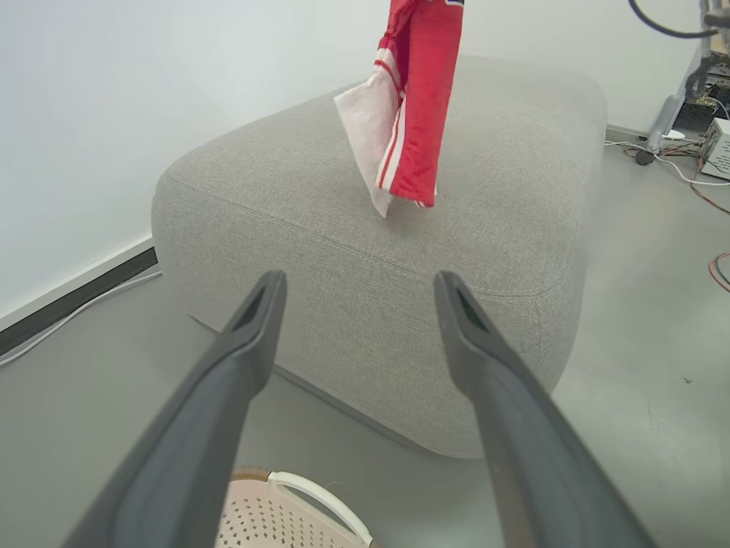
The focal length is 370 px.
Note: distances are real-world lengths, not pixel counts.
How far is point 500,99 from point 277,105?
566 millimetres

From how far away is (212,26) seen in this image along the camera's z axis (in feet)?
2.276

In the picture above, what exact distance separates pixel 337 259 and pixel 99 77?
0.546 m

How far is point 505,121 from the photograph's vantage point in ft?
1.839

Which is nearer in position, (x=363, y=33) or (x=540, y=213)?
(x=540, y=213)

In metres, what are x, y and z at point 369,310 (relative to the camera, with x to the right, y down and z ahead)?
(0.005, 0.036, 0.360)

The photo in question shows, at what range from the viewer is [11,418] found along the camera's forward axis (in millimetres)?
503

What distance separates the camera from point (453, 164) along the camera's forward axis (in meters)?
0.449

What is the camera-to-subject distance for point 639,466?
1.788 feet

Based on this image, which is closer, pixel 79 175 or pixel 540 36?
pixel 79 175

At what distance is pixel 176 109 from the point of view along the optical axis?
0.702m

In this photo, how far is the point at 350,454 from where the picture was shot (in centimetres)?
52.6

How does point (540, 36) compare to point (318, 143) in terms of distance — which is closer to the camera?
point (318, 143)

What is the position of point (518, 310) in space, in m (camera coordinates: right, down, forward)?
(0.135, 0.032, 0.330)

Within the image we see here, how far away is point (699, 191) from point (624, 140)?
1.391 ft

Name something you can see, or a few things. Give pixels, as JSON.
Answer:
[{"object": "orange cable", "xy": [712, 267]}]

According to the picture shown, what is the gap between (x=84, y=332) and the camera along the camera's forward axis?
633 millimetres

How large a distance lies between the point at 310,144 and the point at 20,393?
0.590 metres
